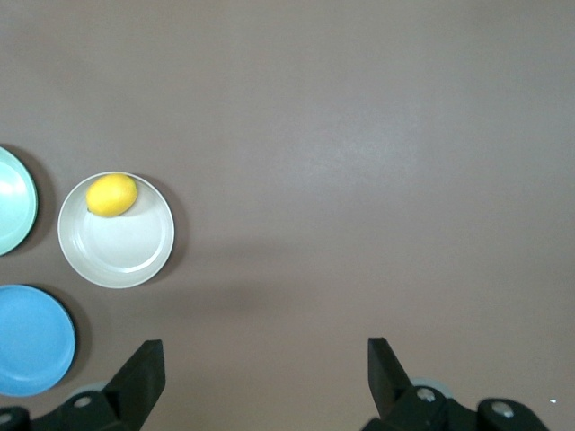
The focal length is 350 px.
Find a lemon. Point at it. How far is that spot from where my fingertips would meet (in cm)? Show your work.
Where the fingertips would meet: at (266, 343), depth ≈ 16.4 cm
Lemon: at (112, 193), depth ≈ 55.2 cm
Ahead = object depth - fingertip depth = 55.2 - 16.4 = 38.8 cm
Right of the fingertips ≈ -27.1 cm
Down from the fingertips ≈ -9.7 cm
Distance = sqrt(ahead^2 + right^2 + down^2) = sqrt(38.8^2 + (-27.1)^2 + (-9.7)^2) = 48.3 cm
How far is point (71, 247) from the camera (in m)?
0.599
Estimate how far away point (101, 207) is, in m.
0.554
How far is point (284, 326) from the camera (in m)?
0.622
